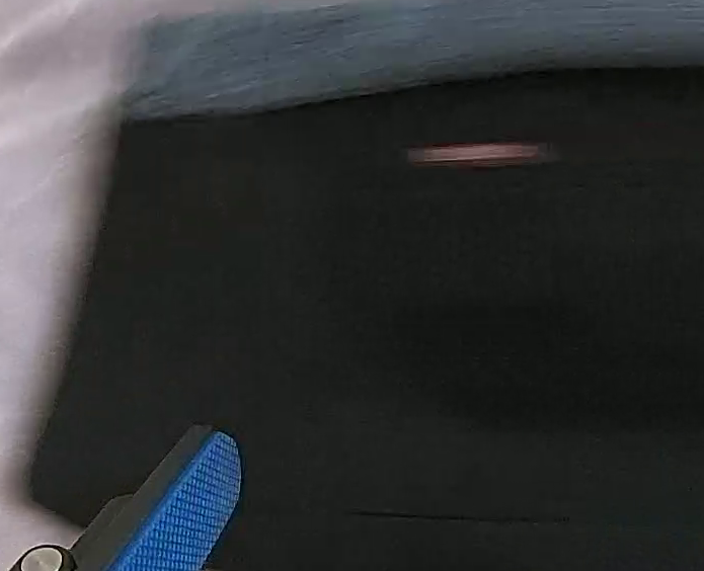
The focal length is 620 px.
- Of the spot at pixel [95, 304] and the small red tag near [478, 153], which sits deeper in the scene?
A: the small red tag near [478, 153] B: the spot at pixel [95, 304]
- B
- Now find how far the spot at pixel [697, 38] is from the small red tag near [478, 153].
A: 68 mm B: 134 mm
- A
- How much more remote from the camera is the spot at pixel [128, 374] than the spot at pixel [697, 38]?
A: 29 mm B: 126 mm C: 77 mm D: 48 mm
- D
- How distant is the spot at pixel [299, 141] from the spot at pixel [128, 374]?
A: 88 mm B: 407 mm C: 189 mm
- A
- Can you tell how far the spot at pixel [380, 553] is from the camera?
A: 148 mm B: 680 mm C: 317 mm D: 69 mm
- A
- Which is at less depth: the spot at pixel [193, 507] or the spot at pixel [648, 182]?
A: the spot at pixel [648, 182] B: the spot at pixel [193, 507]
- B
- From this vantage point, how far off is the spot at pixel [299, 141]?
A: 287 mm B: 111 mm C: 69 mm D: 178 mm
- D
